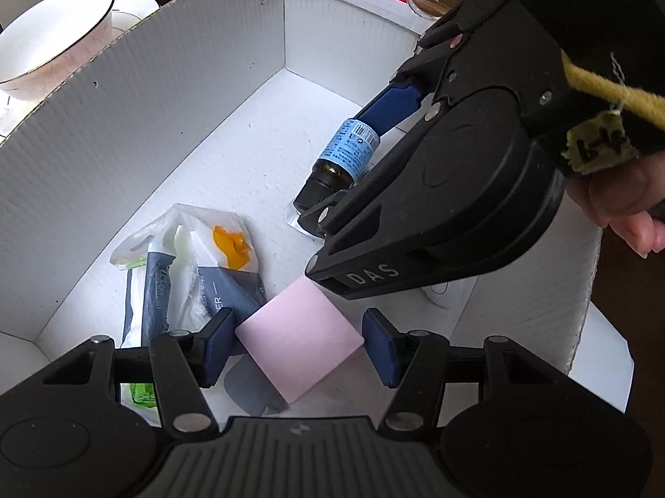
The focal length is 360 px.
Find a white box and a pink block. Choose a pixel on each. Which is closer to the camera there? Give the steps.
White box: at (261, 58), depth: about 24.1 cm
Pink block: at (298, 338), depth: about 14.1 cm
Compare the depths: 14.1 < 24.1
Answer: pink block
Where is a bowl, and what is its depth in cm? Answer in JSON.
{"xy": [67, 28], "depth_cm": 21.2}
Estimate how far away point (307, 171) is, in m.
0.233
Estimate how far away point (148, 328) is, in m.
0.134
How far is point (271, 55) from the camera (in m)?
0.248
